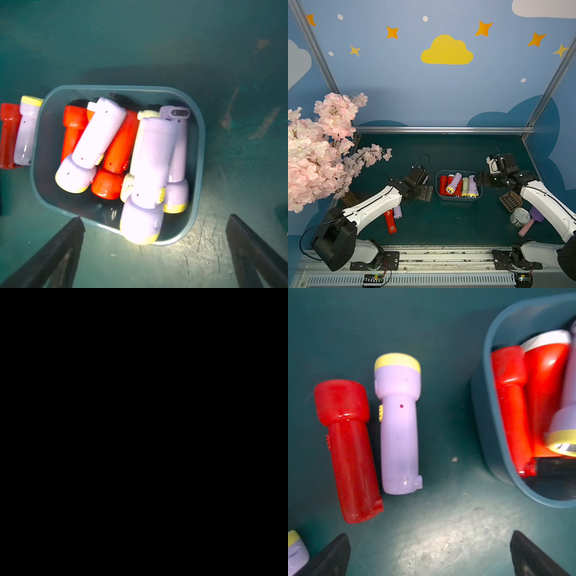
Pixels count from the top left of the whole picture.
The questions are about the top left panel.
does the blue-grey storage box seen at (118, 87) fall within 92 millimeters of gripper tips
no
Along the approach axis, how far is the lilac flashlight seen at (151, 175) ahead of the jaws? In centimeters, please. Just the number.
7.3
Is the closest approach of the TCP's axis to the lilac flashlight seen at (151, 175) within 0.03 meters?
yes
